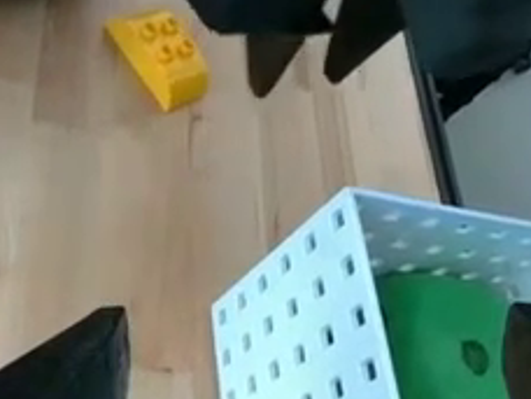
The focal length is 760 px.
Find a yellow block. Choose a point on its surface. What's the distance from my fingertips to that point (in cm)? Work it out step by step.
Where the fingertips would meet: pixel (325, 335), depth ≈ 11.0 cm
Yellow block: pixel (161, 59), depth ≈ 42.1 cm
Ahead = object depth − fingertip depth = 42.1 − 11.0 = 31.1 cm
Right of the fingertips ≈ -6.2 cm
Down from the fingertips ≈ -9.9 cm
Distance = √(ahead² + right² + down²) = √(31.1² + (-6.2)² + (-9.9)²) = 33.2 cm
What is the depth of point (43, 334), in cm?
33.0
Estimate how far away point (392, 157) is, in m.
0.509
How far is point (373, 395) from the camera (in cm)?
26.9
